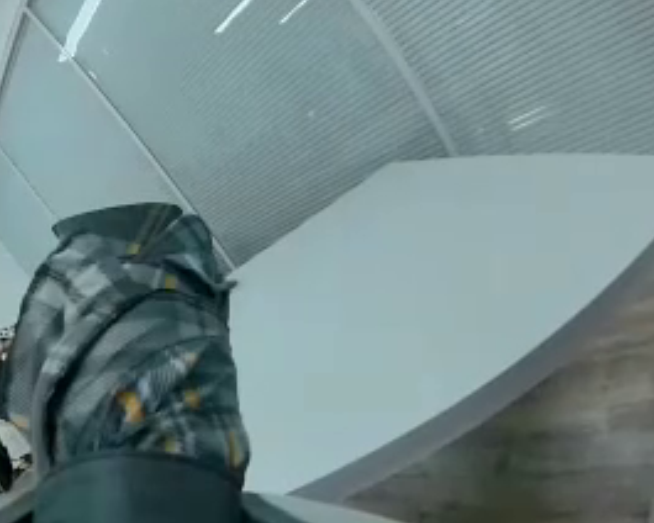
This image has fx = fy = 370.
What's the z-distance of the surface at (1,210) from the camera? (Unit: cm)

It's roughly 213.9 centimeters from the lens.

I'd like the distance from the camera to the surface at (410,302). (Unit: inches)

20.4 inches.

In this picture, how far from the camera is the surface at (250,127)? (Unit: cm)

Depth: 141.8 centimeters.

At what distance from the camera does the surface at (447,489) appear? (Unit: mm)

Around 1003 millimeters.

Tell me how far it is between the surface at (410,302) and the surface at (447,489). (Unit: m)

Around 0.785 meters.

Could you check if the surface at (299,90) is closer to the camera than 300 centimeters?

Yes.

